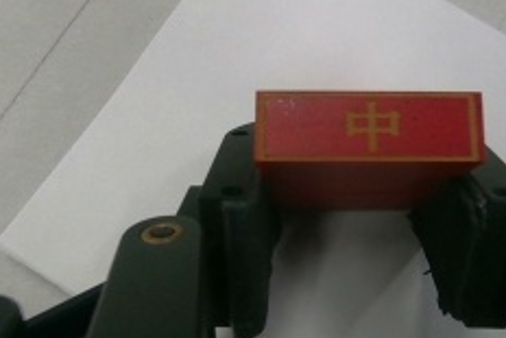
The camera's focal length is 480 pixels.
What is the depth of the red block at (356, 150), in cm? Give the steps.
Actual size ≈ 3.5 cm
Opposite edges: (256, 150), (483, 150)
Apparent size = 483 - 256 = 227 px
Depth = focal length · actual size / apparent size = 480 · 3.5 / 227 = 7.4 cm
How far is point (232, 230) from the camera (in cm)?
7.5
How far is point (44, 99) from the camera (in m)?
0.112
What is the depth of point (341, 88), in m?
0.113
